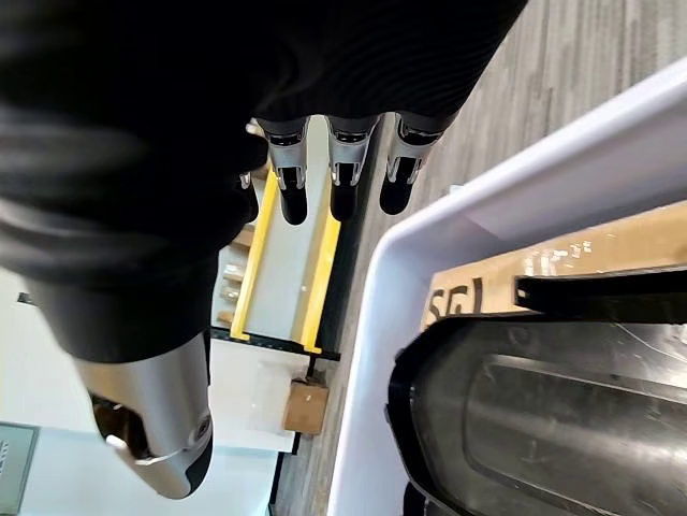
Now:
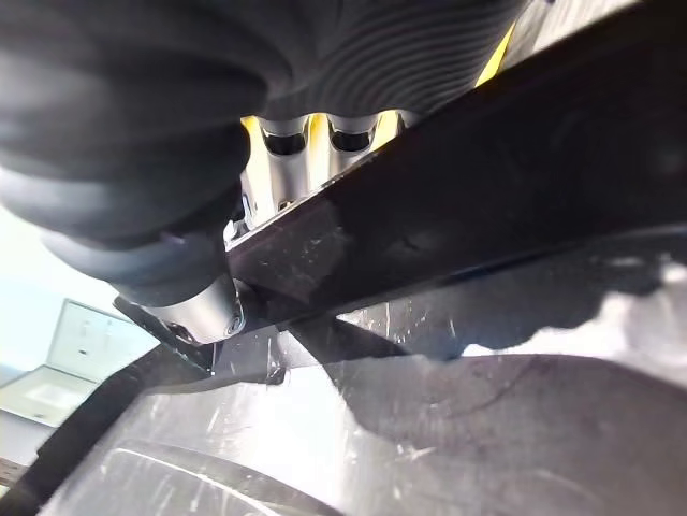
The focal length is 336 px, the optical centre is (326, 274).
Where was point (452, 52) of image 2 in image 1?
on the gripper
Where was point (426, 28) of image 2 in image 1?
on the gripper
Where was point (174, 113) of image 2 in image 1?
on the gripper
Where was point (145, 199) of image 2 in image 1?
on the gripper
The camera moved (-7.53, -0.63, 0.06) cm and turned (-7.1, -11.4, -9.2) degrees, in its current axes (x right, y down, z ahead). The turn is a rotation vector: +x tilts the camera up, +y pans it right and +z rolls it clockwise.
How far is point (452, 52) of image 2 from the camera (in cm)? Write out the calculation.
Match in image 1: it moves with the camera, so can't triangulate
Depth ≈ 7.0 cm
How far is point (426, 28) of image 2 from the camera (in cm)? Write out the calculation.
Match in image 1: it moves with the camera, so can't triangulate
Depth ≈ 6.3 cm
